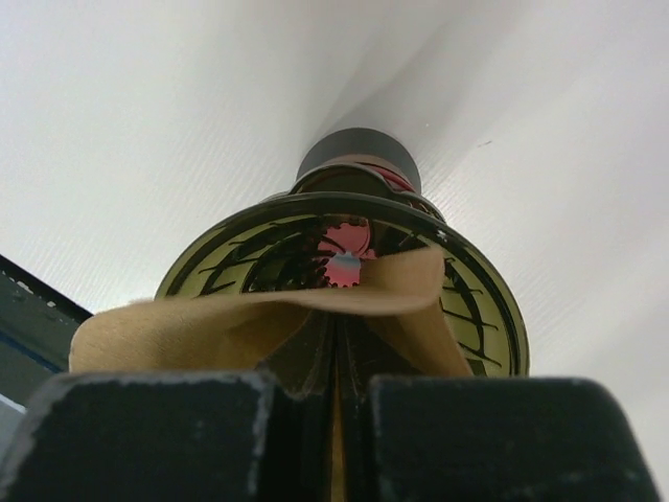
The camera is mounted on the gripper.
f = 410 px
Depth estimate for point (618, 309), please. Give it in cm. Answer in JSON. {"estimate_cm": 32}
Is distance camera to point (466, 82) smaller than 10 cm? Answer in JSON. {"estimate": false}
Seen from the camera, which is farther off, point (20, 221) or point (105, 32)? Answer in JSON. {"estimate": "point (20, 221)"}
what is distance of point (641, 107) to the camera
Give it in cm. Answer in JSON. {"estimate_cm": 27}
